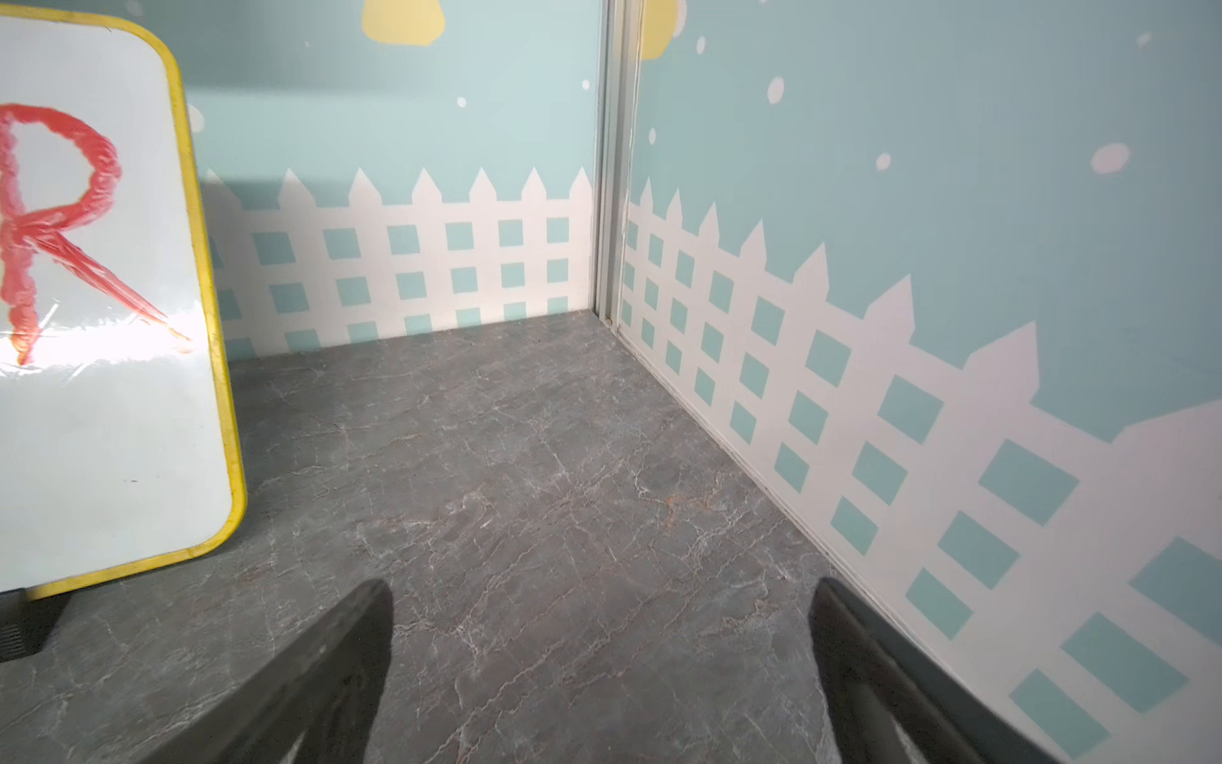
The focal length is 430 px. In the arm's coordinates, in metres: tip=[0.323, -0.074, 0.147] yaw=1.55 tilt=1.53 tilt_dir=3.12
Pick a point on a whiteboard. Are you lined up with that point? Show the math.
Whiteboard: at (121, 465)
Spot straight below the gripper: below the image
Gap right in the image ≈ -0.255 m
Gap up in the image ≈ 0.114 m
Image right, in the arm's axes = (cos(yaw), sin(yaw)) = (cos(1.55), sin(1.55)) = (0.021, 1.000)
Image up, in the arm's axes = (-sin(yaw), cos(yaw)) = (-1.000, 0.021)
Move = gap right * image right + gap up * image up = -0.255 * (0.021, 1.000) + 0.114 * (-1.000, 0.021) = (-0.119, -0.253) m
New position = tip + move = (0.323, -0.074) + (-0.119, -0.253) = (0.204, -0.327) m
Length of the move = sqrt((-0.119)^2 + (-0.253)^2) = 0.280 m
Lined up (within 0.02 m)? 0.280 >= 0.02, so no
